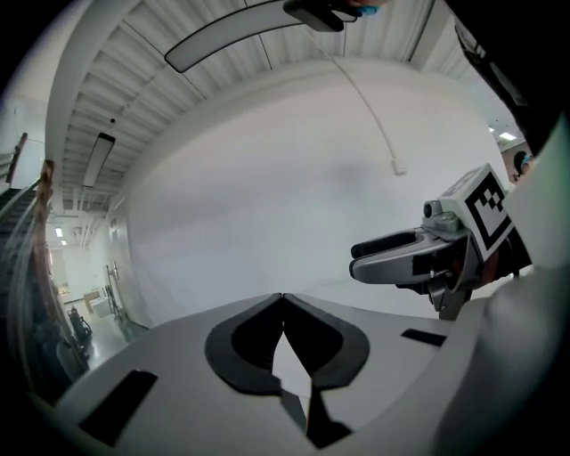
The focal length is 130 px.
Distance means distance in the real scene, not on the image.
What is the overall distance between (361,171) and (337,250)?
0.454 meters

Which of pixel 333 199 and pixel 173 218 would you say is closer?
pixel 333 199

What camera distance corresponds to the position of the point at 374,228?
0.640 metres

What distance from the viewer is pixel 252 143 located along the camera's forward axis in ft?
2.478

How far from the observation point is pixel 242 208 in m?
0.780

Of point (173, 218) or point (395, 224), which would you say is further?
point (173, 218)

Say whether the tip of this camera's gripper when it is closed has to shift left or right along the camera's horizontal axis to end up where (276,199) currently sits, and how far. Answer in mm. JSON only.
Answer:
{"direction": "left", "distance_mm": 53}

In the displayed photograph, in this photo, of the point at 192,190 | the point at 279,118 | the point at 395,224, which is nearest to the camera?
the point at 395,224

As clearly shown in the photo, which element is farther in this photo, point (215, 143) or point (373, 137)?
point (215, 143)

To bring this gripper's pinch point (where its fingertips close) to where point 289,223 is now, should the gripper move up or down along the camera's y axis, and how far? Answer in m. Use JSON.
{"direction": "up", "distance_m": 0.083}

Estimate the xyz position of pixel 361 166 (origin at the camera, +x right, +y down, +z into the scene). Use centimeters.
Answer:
(42.1, -34.4, 64.2)

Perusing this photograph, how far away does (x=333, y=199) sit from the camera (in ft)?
2.226

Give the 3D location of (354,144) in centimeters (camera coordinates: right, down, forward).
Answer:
(40.2, -48.6, 64.2)

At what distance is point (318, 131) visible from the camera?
2.223ft

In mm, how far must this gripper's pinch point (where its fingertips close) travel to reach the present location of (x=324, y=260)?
635

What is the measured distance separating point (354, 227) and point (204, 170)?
103.9 centimetres

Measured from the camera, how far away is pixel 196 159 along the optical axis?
0.846 m

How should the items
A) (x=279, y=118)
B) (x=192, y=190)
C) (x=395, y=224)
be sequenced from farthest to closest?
(x=192, y=190)
(x=279, y=118)
(x=395, y=224)

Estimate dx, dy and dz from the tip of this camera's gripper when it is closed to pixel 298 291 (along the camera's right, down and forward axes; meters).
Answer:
(0.074, 0.308, 0.622)

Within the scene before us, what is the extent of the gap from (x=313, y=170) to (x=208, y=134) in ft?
2.792

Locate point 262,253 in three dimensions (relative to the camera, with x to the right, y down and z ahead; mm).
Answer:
(-130, 140, 766)

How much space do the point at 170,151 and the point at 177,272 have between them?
1087 mm

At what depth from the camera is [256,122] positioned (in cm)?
74.6

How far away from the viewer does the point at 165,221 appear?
933 millimetres

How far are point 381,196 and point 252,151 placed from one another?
0.799 m

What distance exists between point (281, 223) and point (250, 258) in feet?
0.931

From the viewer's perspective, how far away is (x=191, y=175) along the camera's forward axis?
856 millimetres
